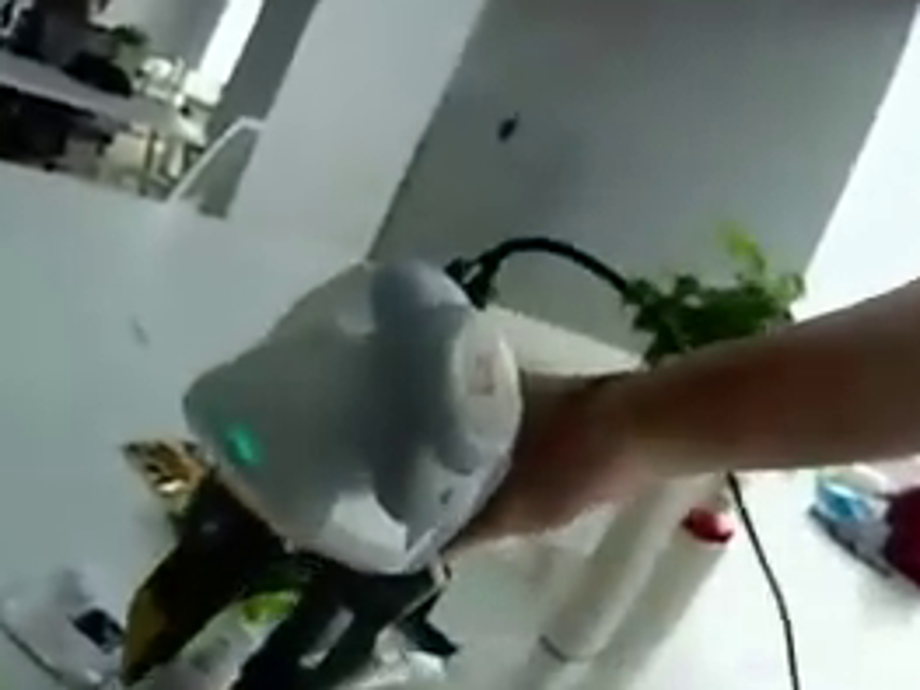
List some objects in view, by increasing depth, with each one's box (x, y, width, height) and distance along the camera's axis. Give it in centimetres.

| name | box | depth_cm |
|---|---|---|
| white bottle | [539, 480, 171, 185] | 37.4 |
| white bottle | [609, 494, 126, 168] | 38.0 |
| green potted plant | [626, 224, 179, 137] | 114.4 |

